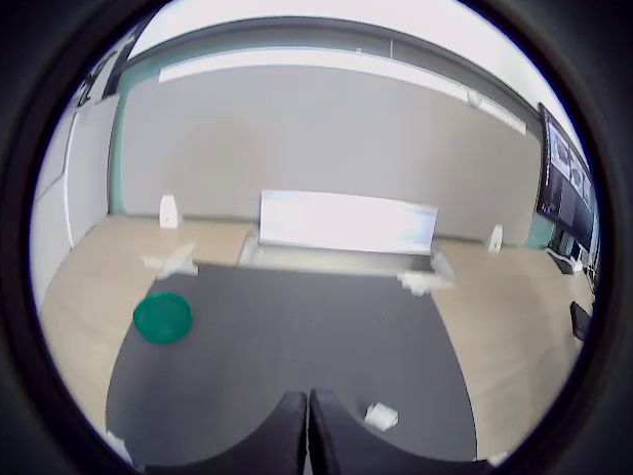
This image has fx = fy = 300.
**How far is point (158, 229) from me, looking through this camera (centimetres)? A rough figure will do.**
The range from the camera to point (158, 229) is 48 cm.

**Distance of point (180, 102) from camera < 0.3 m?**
No.

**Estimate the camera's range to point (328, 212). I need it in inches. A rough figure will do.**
Point (328, 212) lies at roughly 19 in from the camera.

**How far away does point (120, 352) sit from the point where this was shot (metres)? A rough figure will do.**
The estimated depth of point (120, 352) from the camera is 0.21 m.

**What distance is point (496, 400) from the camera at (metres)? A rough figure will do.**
The distance between the lens and point (496, 400) is 0.19 m.

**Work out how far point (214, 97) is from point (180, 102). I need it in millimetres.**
The vector from point (214, 97) to point (180, 102) has a length of 70 mm.

